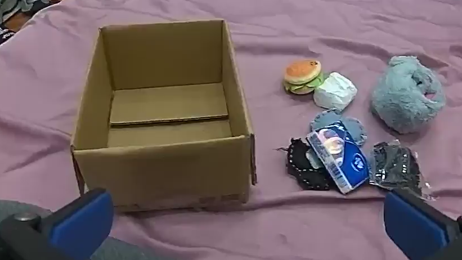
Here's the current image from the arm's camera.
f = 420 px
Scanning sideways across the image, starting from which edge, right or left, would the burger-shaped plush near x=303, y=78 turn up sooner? right
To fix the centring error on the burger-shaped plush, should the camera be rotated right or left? right
